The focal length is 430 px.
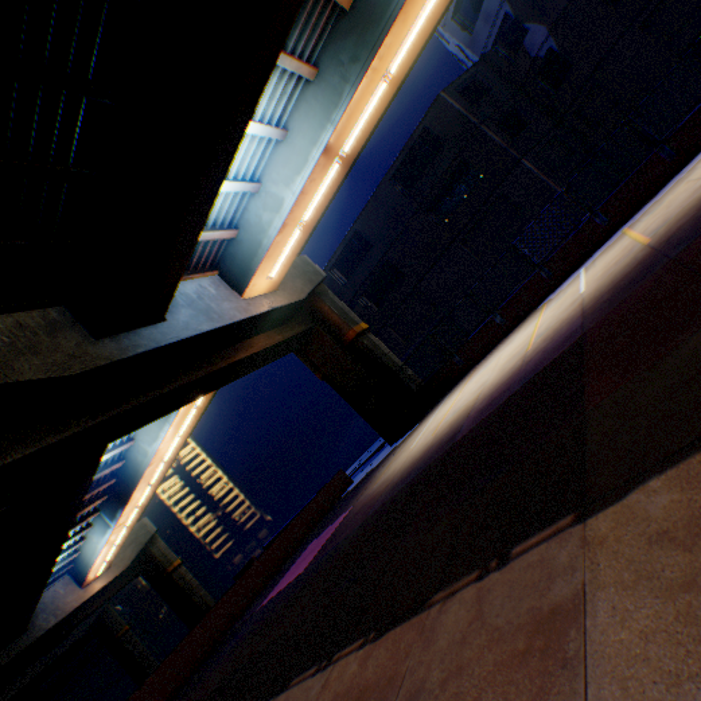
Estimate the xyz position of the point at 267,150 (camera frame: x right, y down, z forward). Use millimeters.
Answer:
(-2482, -5997, 13074)

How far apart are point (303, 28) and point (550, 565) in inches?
497

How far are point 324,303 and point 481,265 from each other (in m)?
11.8

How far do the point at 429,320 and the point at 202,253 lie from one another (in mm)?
17703

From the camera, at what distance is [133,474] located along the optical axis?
21671 millimetres

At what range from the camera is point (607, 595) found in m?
2.00

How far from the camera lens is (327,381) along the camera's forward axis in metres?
20.5

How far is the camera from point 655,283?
5471mm

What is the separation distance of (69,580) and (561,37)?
42903 millimetres

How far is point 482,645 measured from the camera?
2484 mm

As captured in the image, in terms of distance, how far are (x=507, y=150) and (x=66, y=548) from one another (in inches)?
1339

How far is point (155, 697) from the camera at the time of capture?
12.3m

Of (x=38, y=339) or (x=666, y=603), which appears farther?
(x=38, y=339)

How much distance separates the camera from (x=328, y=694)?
3.70 meters

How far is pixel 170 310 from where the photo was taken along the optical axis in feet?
41.9

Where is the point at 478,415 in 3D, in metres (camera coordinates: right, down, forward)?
(2.49, 1.25, 8.30)

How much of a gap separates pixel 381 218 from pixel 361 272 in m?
3.86

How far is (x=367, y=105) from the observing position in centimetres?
1232

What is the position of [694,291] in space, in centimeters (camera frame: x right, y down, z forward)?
(336, -58, 415)

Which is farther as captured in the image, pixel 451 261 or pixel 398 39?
pixel 451 261

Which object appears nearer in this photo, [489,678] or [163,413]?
[489,678]

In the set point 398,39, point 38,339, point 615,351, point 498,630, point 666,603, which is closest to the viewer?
point 666,603

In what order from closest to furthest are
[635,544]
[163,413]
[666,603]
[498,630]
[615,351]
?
1. [666,603]
2. [635,544]
3. [498,630]
4. [615,351]
5. [163,413]
